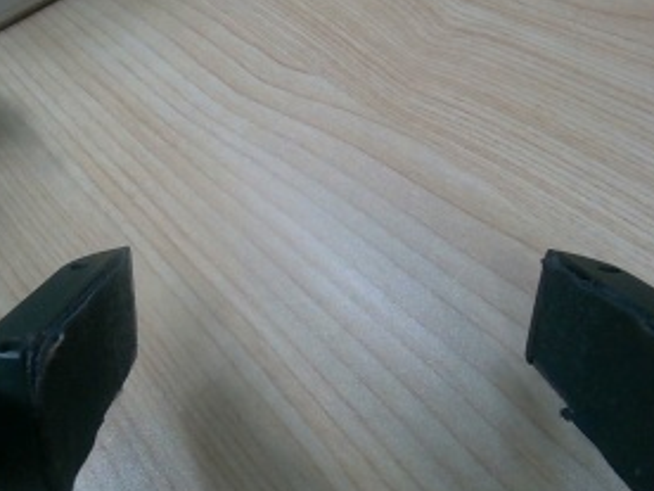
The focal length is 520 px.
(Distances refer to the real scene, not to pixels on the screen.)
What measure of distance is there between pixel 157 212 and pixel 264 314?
4.5 centimetres

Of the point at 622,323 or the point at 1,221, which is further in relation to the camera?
the point at 1,221

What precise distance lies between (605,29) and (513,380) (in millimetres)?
126

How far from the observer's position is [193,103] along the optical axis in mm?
165

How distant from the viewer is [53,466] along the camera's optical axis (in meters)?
0.06

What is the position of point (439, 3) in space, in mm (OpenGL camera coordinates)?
(39, 86, -187)

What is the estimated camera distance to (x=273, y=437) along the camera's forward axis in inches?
4.12

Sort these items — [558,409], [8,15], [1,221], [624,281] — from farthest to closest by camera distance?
1. [8,15]
2. [1,221]
3. [558,409]
4. [624,281]

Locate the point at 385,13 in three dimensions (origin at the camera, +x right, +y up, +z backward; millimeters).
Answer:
(20, 82, -186)

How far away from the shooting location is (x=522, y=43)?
172mm

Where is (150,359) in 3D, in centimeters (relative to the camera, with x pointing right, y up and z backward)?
(-4.1, -2.6, -11.6)

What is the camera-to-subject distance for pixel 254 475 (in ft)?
0.33

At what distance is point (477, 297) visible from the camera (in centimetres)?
12.1

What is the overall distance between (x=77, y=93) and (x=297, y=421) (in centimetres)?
13.8

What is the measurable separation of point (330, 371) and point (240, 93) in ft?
0.32

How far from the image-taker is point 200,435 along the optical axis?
10.5 cm

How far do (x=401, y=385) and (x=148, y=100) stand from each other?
122 mm

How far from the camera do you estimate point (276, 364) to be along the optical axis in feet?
0.37

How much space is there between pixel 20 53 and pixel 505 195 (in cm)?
18.2

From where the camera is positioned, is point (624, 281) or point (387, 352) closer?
point (624, 281)

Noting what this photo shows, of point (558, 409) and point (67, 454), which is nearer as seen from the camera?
point (67, 454)

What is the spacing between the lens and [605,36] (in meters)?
0.17

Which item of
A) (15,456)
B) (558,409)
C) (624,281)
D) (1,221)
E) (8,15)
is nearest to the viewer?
(15,456)
